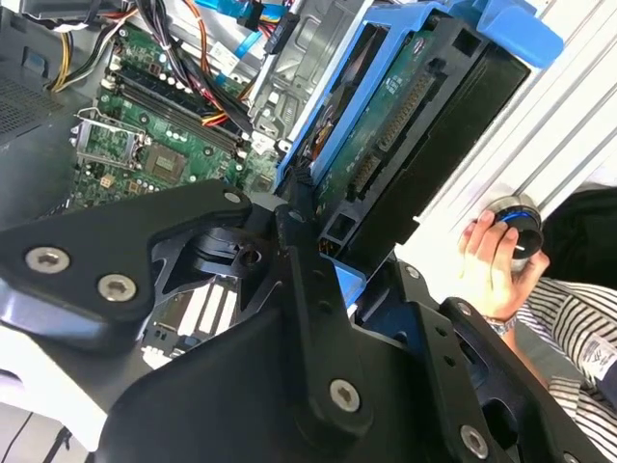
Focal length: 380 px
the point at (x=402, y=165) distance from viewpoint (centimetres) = 11
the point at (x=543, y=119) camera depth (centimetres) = 42
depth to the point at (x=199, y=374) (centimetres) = 6
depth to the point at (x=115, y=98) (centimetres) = 40
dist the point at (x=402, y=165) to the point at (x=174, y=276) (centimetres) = 7
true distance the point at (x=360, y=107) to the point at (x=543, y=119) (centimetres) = 39
